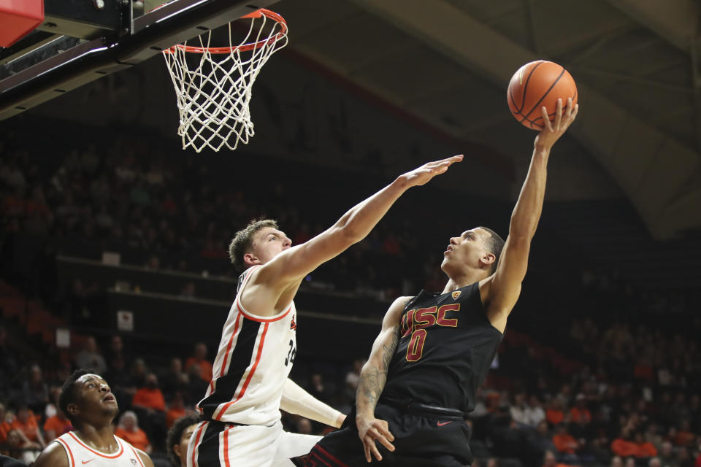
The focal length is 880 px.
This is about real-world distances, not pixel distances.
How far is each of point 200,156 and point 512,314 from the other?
711 centimetres

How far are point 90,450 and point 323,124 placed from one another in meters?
16.3

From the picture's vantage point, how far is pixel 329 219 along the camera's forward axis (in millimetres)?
18797

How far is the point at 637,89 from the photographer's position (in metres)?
16.9

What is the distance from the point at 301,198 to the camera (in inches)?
742

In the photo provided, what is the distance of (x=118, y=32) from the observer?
371 centimetres

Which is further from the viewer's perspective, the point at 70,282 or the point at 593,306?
the point at 593,306

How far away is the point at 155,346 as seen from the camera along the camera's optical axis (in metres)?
11.8

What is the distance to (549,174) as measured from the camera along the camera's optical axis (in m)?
21.6

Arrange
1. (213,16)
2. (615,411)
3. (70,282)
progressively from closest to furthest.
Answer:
(213,16) < (70,282) < (615,411)

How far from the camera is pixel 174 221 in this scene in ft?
48.6

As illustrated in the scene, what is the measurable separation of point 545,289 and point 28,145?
36.2 feet

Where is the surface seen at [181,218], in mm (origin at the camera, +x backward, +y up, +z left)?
(-15023, 256, 2887)

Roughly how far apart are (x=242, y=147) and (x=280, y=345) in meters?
15.5

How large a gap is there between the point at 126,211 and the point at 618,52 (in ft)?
29.6

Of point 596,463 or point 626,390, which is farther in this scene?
point 626,390

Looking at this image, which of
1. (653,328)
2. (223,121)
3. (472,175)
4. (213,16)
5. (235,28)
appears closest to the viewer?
(213,16)

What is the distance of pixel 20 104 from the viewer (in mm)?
4082

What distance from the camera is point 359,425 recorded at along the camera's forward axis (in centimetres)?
369

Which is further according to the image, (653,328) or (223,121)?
(653,328)

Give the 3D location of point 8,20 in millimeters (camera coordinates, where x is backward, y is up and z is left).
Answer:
(-3281, 794, 1276)

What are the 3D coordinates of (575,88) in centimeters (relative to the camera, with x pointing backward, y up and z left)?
(-398, 66, -102)

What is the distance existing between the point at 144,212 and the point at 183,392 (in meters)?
5.23
